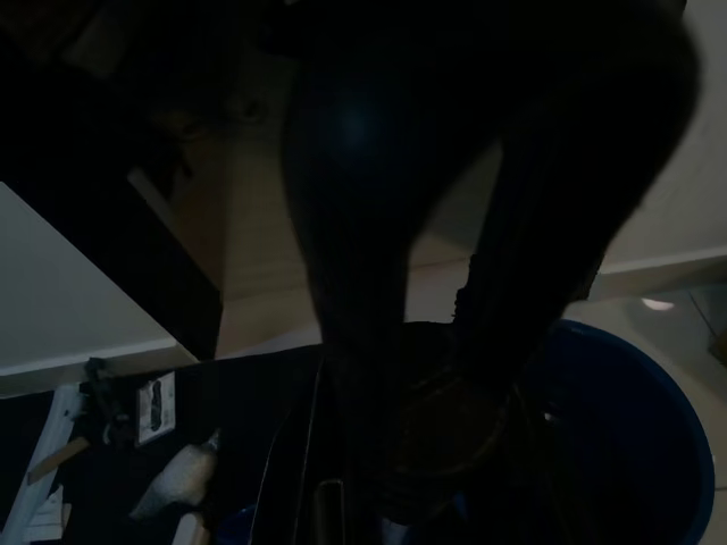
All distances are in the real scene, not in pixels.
Any idea how far pixel (656, 218) is from pixel (652, 259)? Round it. Tell me briefly.
Answer:
I'd say 10 cm.
If I'm looking through this camera, how far away is pixel (24, 488)? Round it. Tell me briefly.
Answer:
It's 85 cm away.
Is it pixel (656, 218) or pixel (440, 392) that's farther from the camera? Tell me briefly.
Answer:
I think pixel (656, 218).
please estimate depth for pixel (652, 259)
Round it. Tell me briefly.
Answer:
82 cm or so.
What depth would a depth sensor at the camera report for pixel (128, 460)? Round it. Tell me briefly.
Answer:
The depth is 84 cm.
From pixel (24, 488), how far is pixel (440, 392)? Round it. Tell me briefly.
Answer:
My estimate is 109 cm.
Estimate the camera's range to pixel (704, 360). Round it. Tell me briefly.
Answer:
77 cm, roughly.
Can you tell how far pixel (682, 244) is from the camera? Round it. Tell me briefly.
Answer:
Roughly 80 cm.
